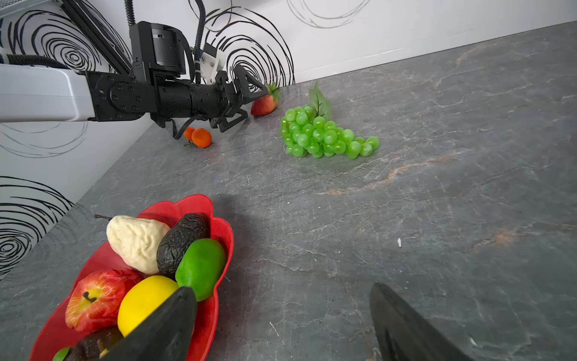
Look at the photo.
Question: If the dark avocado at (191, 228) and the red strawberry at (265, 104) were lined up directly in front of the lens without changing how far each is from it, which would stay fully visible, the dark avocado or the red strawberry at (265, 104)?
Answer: The dark avocado

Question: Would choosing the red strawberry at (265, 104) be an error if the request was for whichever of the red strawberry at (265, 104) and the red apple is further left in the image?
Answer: Yes

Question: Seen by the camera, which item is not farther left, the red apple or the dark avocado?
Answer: The dark avocado

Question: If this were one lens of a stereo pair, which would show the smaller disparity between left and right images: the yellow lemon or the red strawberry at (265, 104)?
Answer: The red strawberry

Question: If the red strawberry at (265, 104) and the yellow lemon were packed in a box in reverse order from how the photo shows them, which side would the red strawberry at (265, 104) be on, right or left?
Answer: Left

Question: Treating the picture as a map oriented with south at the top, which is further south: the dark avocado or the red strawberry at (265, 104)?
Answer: The red strawberry

